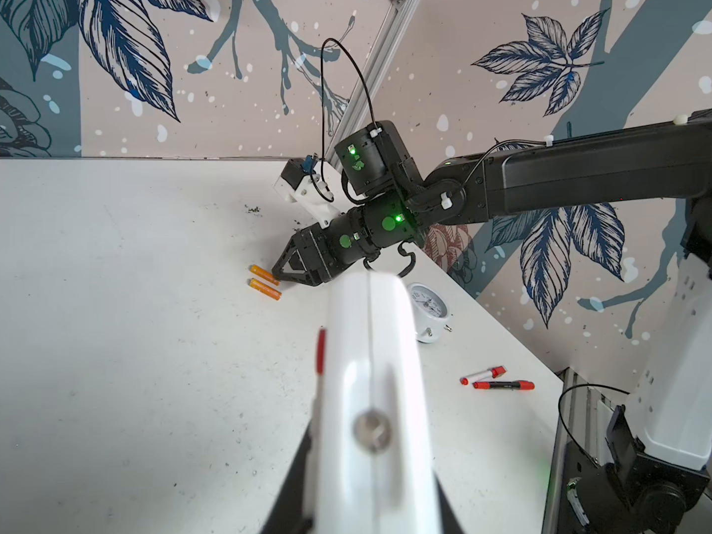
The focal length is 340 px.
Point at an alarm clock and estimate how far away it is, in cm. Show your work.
Location: (431, 311)
Opposite edges: (425, 285), (435, 340)
Apparent span = √((435 − 425)² + (340 − 285)²) = 56 px
Real span ≈ 8.6 cm
Distance from the camera = focal length × real span ÷ apparent span = 340 × 8.6 ÷ 56 = 52.2 cm
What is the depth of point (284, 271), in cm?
47.0
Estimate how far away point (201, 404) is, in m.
0.311
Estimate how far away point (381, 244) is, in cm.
39.0
